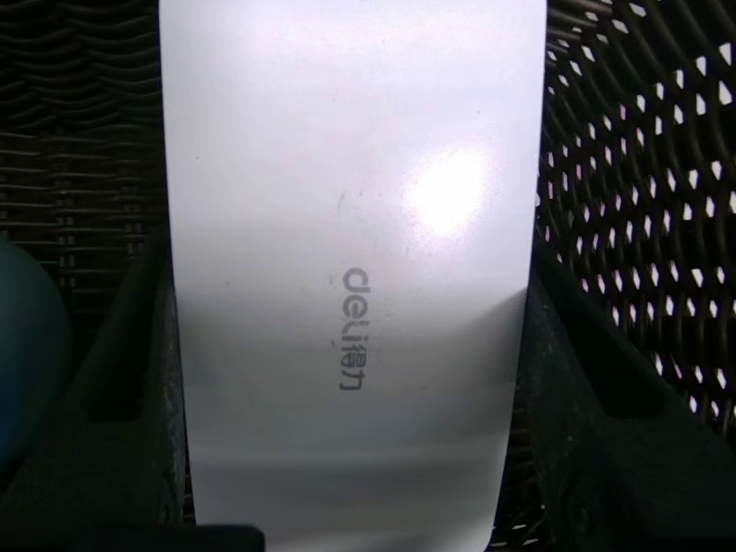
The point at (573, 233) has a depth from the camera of 19.6 centimeters.
